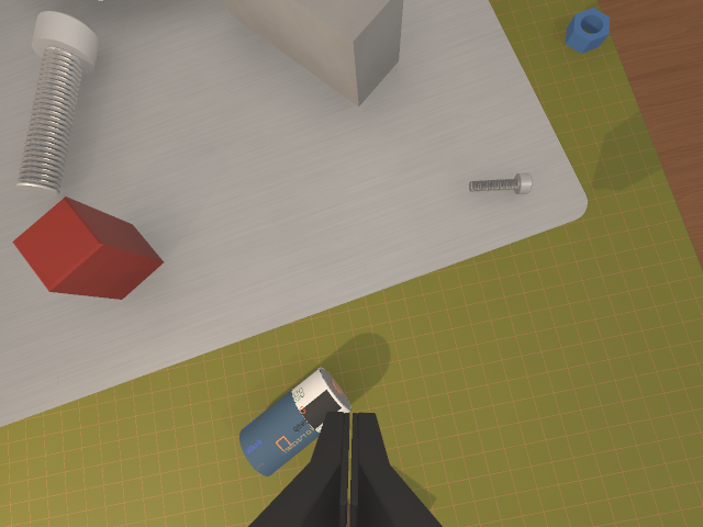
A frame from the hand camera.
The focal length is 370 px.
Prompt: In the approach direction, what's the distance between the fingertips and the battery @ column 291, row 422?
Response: 2.8 in

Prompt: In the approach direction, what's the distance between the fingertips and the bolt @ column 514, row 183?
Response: 4.7 in

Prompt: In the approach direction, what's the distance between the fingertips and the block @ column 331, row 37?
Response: 4.3 in

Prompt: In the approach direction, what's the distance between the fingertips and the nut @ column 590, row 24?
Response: 6.0 in

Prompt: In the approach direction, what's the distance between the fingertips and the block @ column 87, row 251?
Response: 3.0 in

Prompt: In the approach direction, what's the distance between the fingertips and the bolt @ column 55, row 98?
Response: 5.4 in

